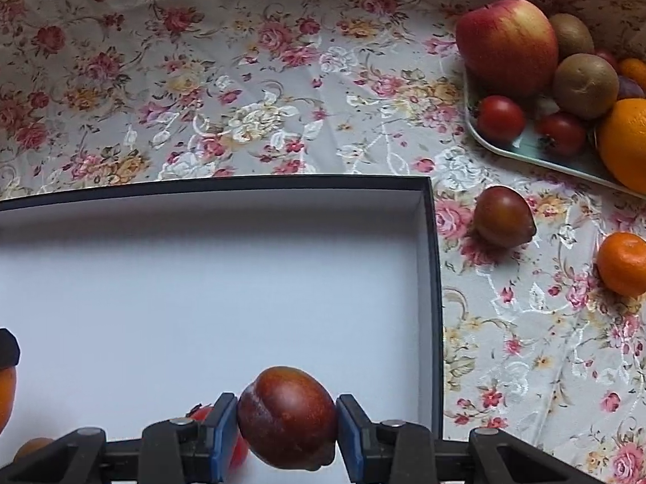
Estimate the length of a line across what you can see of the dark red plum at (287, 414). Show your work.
True span: about 3.2 cm
Edge pixels: (284, 469), (290, 367)
Span in the image = sqrt((290 - 284)^2 + (469 - 367)^2) = 102 px
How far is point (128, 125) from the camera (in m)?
0.302
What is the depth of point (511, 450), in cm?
7.8
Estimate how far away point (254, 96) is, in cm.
29.0
